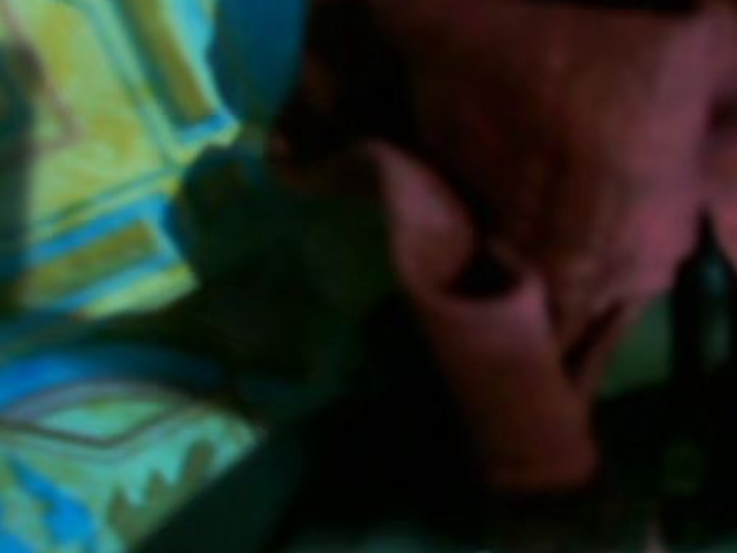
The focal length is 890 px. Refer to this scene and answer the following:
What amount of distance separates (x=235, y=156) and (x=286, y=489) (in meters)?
0.05

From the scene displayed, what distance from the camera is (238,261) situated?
0.396ft

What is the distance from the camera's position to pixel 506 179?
9.1 cm

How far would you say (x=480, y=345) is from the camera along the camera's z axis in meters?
0.09

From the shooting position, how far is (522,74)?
0.287 feet

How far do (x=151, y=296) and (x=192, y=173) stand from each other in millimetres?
16

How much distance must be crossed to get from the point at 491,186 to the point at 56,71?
0.05m

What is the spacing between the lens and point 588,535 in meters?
0.10

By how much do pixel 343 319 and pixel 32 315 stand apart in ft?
0.12

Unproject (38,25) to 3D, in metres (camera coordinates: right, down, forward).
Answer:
(-0.035, -0.028, 0.112)

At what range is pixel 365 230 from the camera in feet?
0.40

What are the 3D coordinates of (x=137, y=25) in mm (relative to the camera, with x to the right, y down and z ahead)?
(-25, -29, 113)

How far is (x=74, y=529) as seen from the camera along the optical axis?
0.12 m

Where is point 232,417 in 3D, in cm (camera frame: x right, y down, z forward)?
(-1.7, 1.9, 12.5)

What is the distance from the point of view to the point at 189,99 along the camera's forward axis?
116 millimetres

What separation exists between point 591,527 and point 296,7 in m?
0.07

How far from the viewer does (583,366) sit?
0.09 m

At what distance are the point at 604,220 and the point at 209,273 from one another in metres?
0.06
